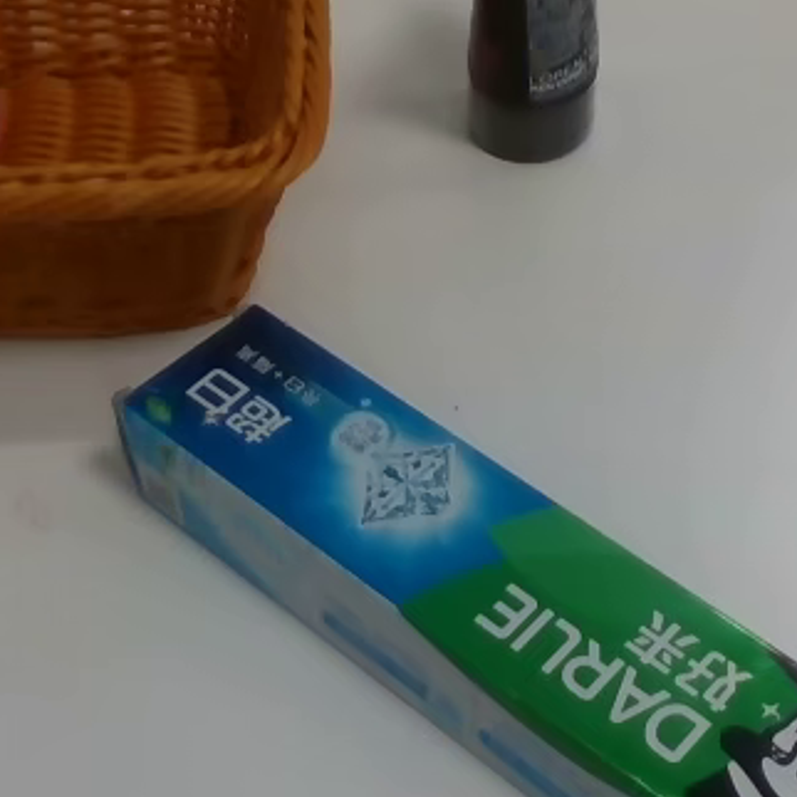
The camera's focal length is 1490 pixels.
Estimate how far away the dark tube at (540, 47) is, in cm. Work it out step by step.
Real size ~ 4.6 cm
Endpoints: (469, 47), (597, 47)
Size in the image = 597 - 469 = 128 px
Distance from the camera = focal length * real size / size in the image = 1490 * 4.6 / 128 = 53.5 cm
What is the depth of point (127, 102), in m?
0.554
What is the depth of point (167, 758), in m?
0.414
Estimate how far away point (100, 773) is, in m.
0.411
